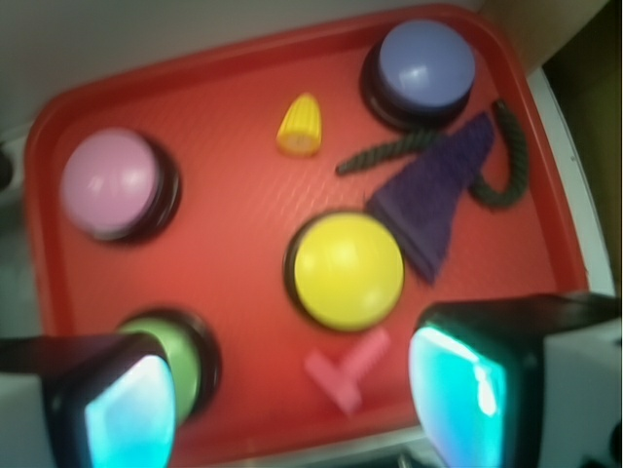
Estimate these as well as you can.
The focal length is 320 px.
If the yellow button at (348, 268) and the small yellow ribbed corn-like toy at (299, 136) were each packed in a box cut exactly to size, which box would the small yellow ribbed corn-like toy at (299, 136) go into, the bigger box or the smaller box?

The smaller box

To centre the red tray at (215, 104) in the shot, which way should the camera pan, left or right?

Left

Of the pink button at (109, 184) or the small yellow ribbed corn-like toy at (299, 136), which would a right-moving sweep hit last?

The small yellow ribbed corn-like toy

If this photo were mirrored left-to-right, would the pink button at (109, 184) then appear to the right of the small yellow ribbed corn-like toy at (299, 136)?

Yes

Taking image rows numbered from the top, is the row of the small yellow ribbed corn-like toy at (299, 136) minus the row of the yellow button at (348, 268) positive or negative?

Negative

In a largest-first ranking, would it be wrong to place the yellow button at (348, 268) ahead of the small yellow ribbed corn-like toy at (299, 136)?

No

